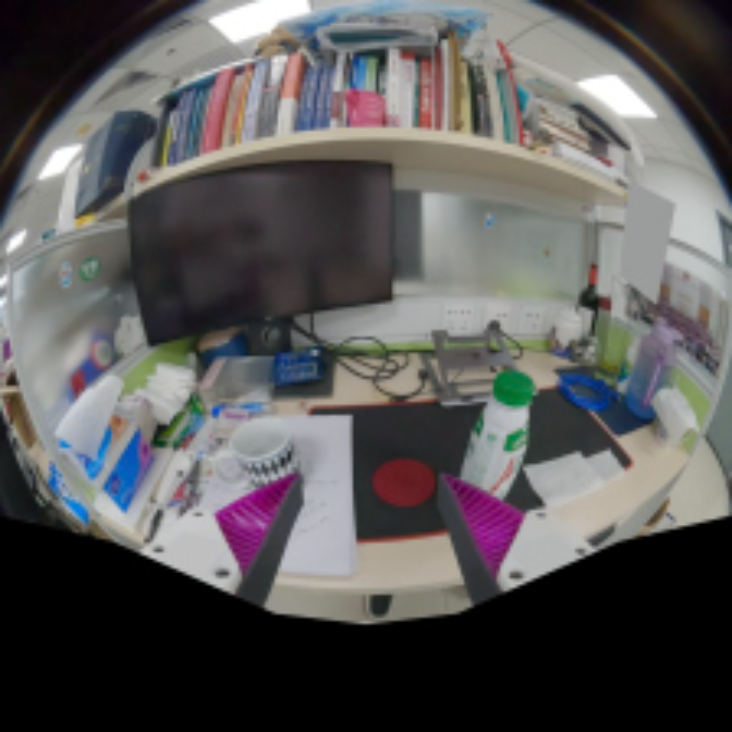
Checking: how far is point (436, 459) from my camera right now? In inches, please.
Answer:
16.4 inches
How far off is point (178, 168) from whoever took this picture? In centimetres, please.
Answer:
31.5 centimetres
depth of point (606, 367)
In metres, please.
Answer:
0.595 metres
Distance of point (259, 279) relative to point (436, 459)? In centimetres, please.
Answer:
46.0 centimetres
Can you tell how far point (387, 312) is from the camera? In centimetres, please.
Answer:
70.8 centimetres
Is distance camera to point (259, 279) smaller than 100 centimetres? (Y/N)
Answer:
Y
